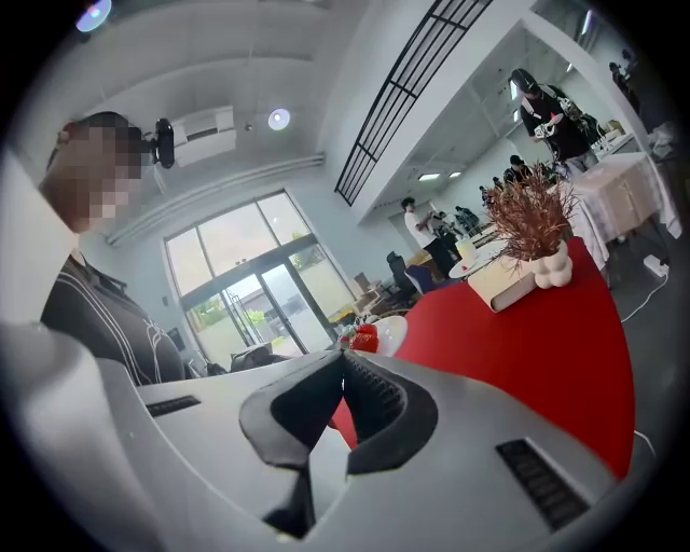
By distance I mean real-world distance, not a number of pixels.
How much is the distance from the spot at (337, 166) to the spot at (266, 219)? 236 centimeters.
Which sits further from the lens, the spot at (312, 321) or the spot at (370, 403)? The spot at (312, 321).
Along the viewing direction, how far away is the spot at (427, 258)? 397 centimeters.
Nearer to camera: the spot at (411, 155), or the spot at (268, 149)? The spot at (411, 155).
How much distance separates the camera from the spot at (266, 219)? 377 centimeters.
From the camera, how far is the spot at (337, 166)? 396 centimeters.
